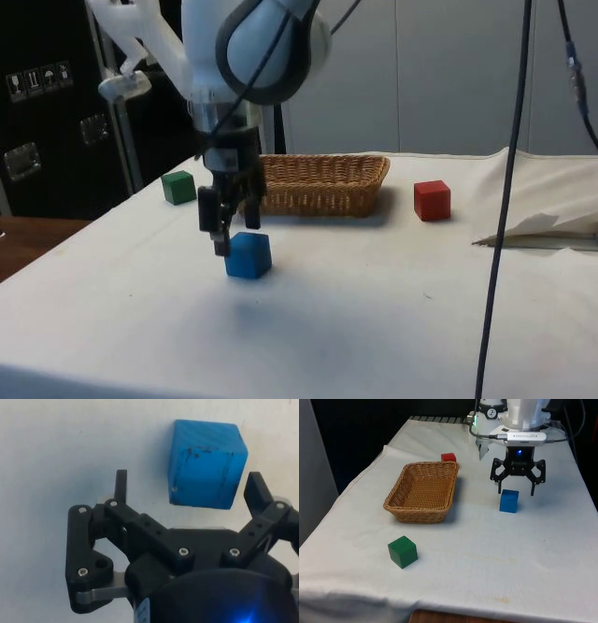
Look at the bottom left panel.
**Is the blue block seen at [205, 464] less than 340 mm out from the lens?**
Yes

**Is the point at [114, 454] less than 200 mm out from the lens?**
No

**Is the point at [286, 436] less than 200 mm out from the lens?**
No

**Is the point at [131, 402] less than 500 mm out from the lens?**
Yes

**Is the point at [6, 569] less than 170 mm out from the lens?**
No

**Is the point at [72, 444] less than 400 mm out from the lens?**
Yes

